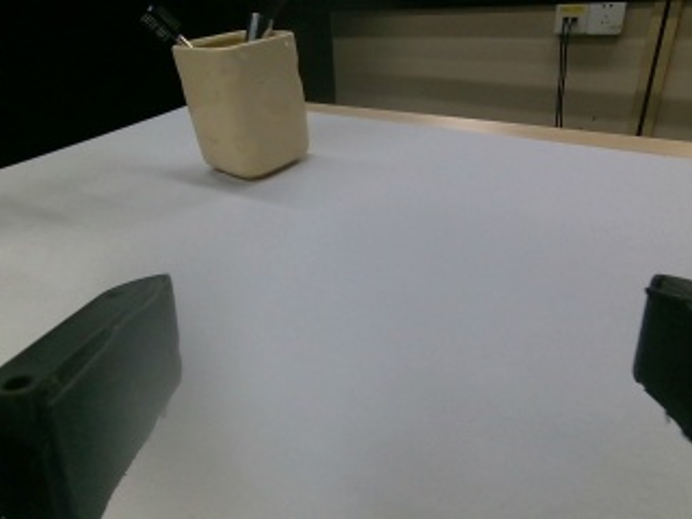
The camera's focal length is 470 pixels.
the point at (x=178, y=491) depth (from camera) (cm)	17.3
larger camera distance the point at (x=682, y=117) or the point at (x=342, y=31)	point at (x=342, y=31)
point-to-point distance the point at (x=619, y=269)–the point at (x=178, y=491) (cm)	23.7
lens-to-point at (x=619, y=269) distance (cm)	24.9
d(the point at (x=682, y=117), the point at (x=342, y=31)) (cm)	108.8
